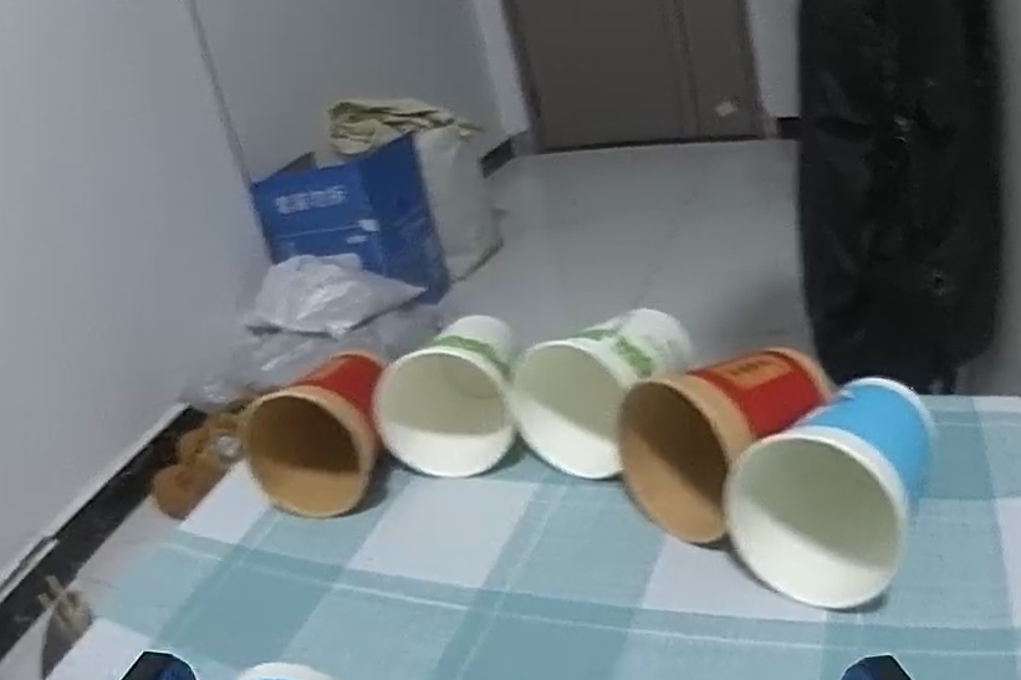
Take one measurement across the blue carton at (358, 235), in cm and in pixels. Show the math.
Actual size: about 35.0 cm
Edges: (273, 259), (430, 215)
Size in pixels = sqrt((430 - 273)^2 + (259 - 215)^2) = 163 px
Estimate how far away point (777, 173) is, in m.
2.086
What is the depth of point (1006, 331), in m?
0.492
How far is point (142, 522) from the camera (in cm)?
120.4
